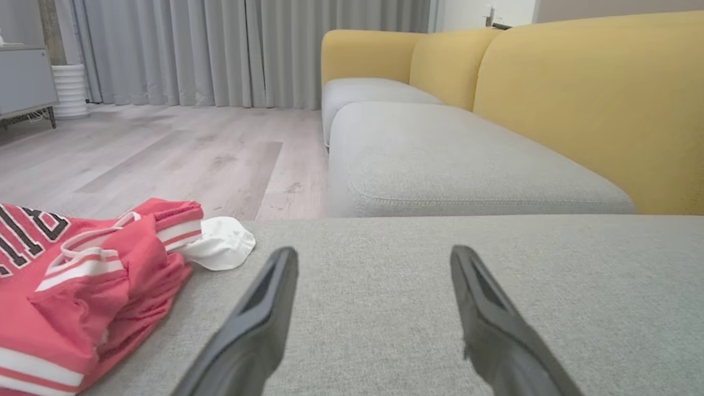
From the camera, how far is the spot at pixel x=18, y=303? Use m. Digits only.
0.218
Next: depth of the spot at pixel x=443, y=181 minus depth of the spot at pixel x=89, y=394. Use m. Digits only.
0.471
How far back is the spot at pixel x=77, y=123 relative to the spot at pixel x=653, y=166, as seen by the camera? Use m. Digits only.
1.973
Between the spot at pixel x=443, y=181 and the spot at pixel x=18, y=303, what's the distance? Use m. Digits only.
0.589
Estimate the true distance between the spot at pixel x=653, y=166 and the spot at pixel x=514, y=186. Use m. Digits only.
0.311
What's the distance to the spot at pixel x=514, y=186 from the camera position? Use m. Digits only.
0.685
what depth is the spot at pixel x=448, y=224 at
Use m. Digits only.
0.443
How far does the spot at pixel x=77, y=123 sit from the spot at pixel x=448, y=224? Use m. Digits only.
3.037
